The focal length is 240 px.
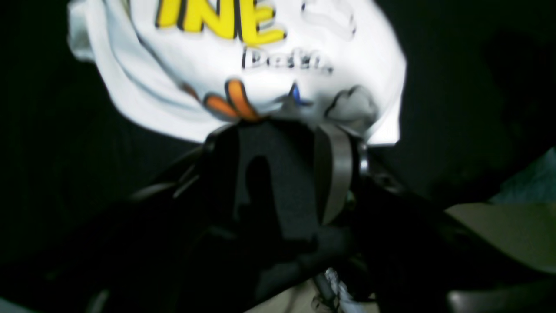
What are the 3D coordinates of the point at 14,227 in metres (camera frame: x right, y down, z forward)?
(-0.232, 0.059, 0.199)

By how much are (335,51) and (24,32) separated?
0.308 metres

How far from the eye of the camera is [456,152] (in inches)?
9.69

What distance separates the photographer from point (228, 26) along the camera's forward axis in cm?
19.9

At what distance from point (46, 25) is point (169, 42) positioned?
6.58 inches

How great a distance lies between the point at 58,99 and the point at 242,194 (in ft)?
0.645

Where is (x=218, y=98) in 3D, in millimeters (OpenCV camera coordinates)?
(-51, -48, 187)

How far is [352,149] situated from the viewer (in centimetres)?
8.7

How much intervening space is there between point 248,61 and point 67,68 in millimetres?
190

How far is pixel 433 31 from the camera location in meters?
0.276

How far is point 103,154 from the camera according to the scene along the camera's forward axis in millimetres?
216

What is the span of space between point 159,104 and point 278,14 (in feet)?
0.450

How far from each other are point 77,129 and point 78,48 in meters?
0.080

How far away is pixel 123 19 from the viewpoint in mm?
186

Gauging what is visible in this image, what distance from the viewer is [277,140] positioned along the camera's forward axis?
230mm

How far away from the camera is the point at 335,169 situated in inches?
3.32

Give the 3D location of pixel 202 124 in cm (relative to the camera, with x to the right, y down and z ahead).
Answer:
(-7.7, -3.4, 22.7)

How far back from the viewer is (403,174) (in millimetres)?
236
